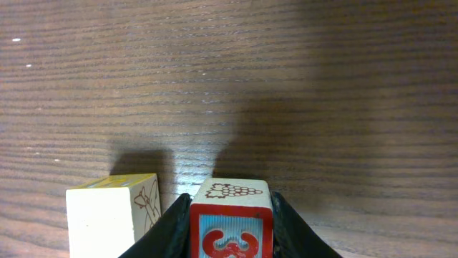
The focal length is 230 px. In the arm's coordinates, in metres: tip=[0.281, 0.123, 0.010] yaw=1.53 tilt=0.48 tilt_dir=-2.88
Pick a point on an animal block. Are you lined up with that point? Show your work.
Animal block: pixel (231, 204)
Going straight down, the gripper lands at: (226, 213)
Error right in the image ≈ 0.005 m
Error up in the image ≈ 0.010 m
Image right, in the arm's axes = (cos(yaw), sin(yaw)) = (cos(1.53), sin(1.53)) = (0.041, 0.999)
Image up, in the arm's axes = (-sin(yaw), cos(yaw)) = (-0.999, 0.041)
Move = error right × image right + error up × image up = 0.005 × (0.041, 0.999) + 0.010 × (-0.999, 0.041) = (-0.010, 0.005) m
New position = tip + move = (0.281, 0.123) + (-0.010, 0.005) = (0.271, 0.128) m
Length of the move = √((-0.010)² + 0.005²) = 0.011 m
Lined up (within 0.02 m)? 0.011 < 0.02, so yes
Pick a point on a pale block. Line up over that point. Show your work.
Pale block: pixel (113, 206)
Going straight down, the gripper lands at: (226, 213)
Error right in the image ≈ -0.046 m
Error up in the image ≈ 0.003 m
Image right, in the arm's axes = (cos(yaw), sin(yaw)) = (cos(1.53), sin(1.53)) = (0.041, 0.999)
Image up, in the arm's axes = (-sin(yaw), cos(yaw)) = (-0.999, 0.041)
Move = error right × image right + error up × image up = -0.046 × (0.041, 0.999) + 0.003 × (-0.999, 0.041) = (-0.005, -0.046) m
New position = tip + move = (0.281, 0.123) + (-0.005, -0.046) = (0.276, 0.077) m
Length of the move = √((-0.005)² + (-0.046)²) = 0.046 m
Lined up before moving (within 0.02 m)? 0.046 ≥ 0.02, so no
